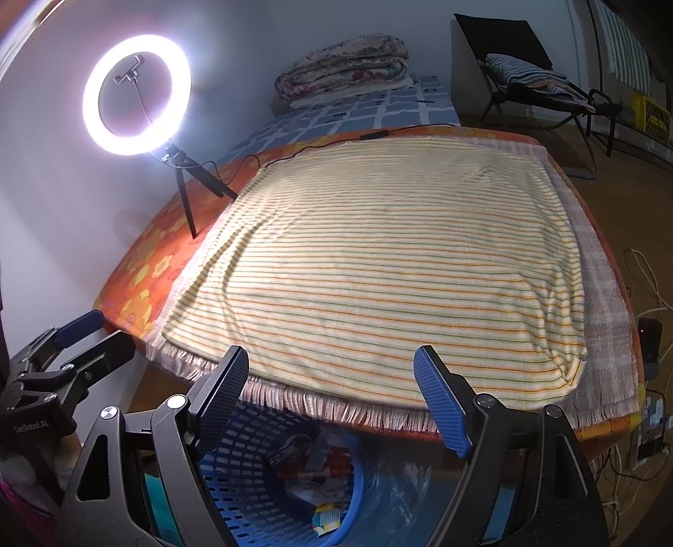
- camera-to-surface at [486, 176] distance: 0.325 m
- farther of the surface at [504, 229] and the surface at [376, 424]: The surface at [504, 229]
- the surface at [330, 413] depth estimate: 0.200 m
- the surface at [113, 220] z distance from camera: 0.622 m
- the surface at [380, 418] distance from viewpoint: 0.186 m
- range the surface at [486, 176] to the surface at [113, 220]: 1.014 m
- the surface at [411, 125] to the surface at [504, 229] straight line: 0.502 m
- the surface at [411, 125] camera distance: 0.602 m
